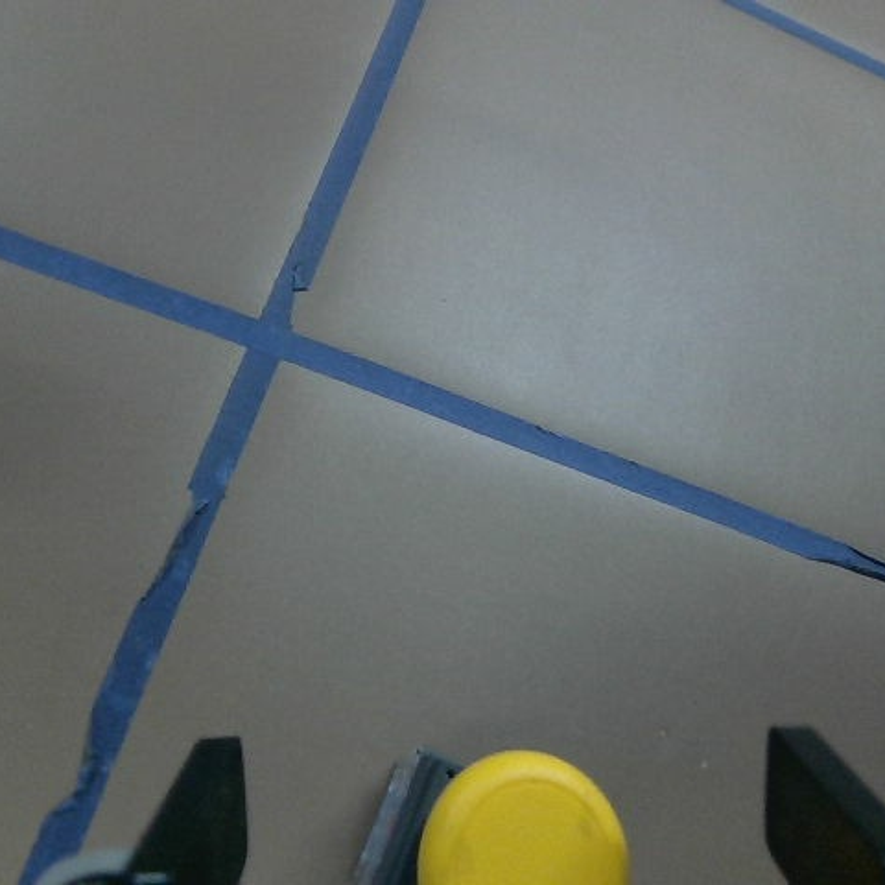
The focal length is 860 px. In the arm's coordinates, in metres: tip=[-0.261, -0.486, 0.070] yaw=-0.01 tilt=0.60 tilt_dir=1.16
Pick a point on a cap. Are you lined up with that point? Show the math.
Cap: pixel (507, 815)
Where the gripper would land if it went straight down: (498, 751)
Error right in the picture ≈ -0.001 m
Error up in the picture ≈ -0.012 m
Picture right, in the arm's axes = (cos(yaw), sin(yaw)) = (cos(-0.01), sin(-0.01)) = (1.000, -0.010)
Picture up, in the arm's axes = (-sin(yaw), cos(yaw)) = (0.010, 1.000)
Move = error right × picture right + error up × picture up = -0.001 × (1.000, -0.010) + (-0.012) × (0.010, 1.000) = (-0.001, -0.012) m
New position = tip + move = (-0.261, -0.486) + (-0.001, -0.012) = (-0.262, -0.498) m
Distance to move = √((-0.001)² + (-0.012)²) = 0.012 m
Lined up (within 0.02 m)? 0.012 < 0.02, so yes
